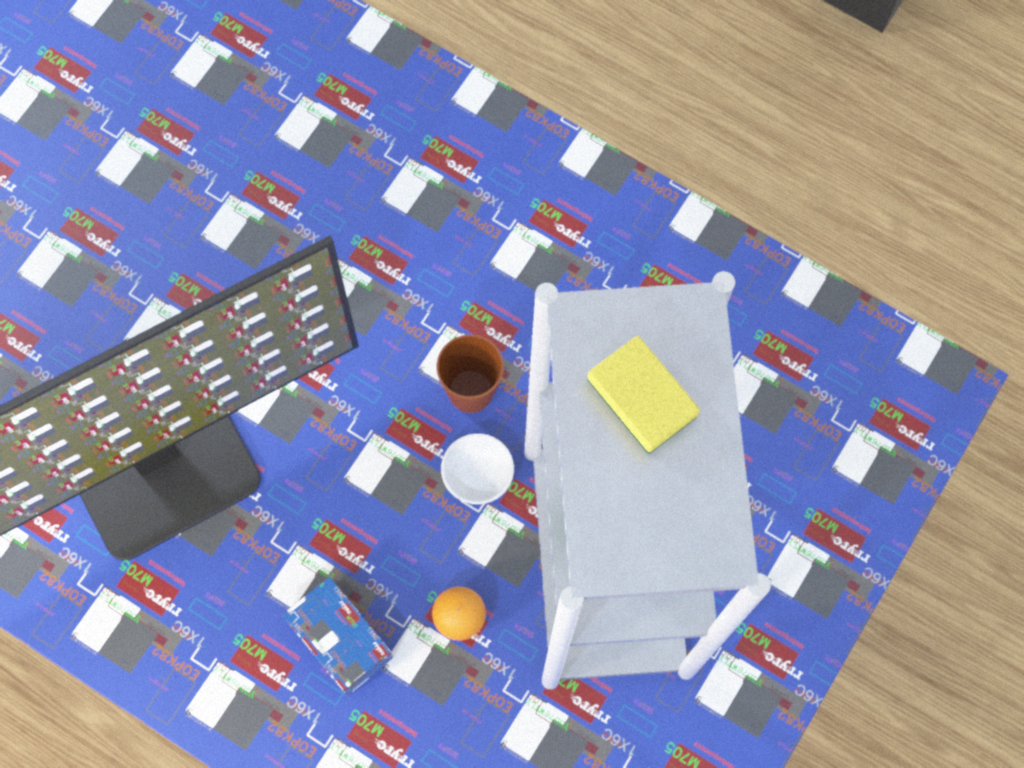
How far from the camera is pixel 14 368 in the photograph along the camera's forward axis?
7.492 feet

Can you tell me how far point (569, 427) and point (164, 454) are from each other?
768 mm

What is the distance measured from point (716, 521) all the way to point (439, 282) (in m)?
0.829

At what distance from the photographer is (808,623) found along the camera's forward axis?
2194mm

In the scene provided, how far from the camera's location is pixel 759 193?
3318 millimetres

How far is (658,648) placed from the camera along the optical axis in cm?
216.7

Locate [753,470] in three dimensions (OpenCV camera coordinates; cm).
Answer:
(32.1, 11.5, 225.3)

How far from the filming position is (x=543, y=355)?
1819 mm

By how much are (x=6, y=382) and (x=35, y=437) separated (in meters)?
0.419

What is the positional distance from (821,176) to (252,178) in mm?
1372

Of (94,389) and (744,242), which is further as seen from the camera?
(744,242)

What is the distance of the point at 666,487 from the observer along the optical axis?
5.274 ft

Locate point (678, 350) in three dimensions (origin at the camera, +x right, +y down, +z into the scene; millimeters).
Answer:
(162, -33, 1648)

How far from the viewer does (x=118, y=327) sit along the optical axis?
7.553ft

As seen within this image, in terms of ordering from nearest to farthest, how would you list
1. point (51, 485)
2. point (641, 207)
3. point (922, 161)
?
point (51, 485) → point (641, 207) → point (922, 161)

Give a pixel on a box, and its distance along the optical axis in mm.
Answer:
(338, 636), 2120 mm

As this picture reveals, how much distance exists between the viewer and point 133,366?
185.9 cm

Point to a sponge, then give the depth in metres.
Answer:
[643,394], 1.608 metres

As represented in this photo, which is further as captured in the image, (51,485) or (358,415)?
(358,415)
